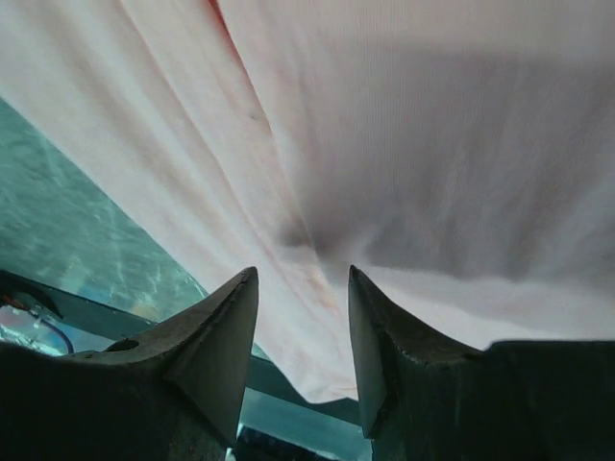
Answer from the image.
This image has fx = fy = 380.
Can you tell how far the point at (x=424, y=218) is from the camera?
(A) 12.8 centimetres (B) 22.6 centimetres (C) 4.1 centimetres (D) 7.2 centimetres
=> (A) 12.8 centimetres
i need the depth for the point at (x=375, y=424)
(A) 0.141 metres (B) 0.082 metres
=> (B) 0.082 metres
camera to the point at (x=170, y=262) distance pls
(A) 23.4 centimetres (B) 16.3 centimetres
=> (A) 23.4 centimetres
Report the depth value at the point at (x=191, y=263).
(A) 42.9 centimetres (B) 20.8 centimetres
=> (B) 20.8 centimetres
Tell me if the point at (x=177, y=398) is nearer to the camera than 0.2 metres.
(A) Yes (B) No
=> (A) Yes
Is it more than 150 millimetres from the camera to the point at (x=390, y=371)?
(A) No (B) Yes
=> (A) No
